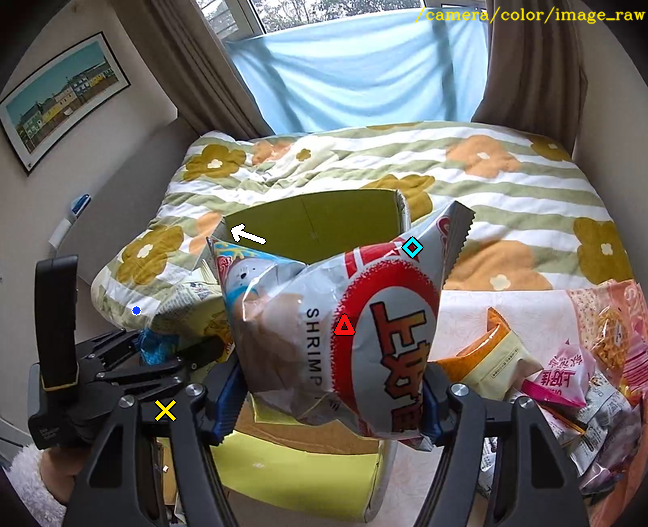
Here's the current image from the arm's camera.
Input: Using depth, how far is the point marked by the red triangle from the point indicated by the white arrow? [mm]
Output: approximately 293 mm
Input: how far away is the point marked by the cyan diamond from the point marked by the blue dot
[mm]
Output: approximately 906 mm
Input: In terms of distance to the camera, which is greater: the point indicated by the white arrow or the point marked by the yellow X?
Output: the point indicated by the white arrow
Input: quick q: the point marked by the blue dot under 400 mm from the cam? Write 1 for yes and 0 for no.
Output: 0
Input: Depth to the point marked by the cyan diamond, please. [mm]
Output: approximately 76 mm
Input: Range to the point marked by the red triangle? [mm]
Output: approximately 75 mm
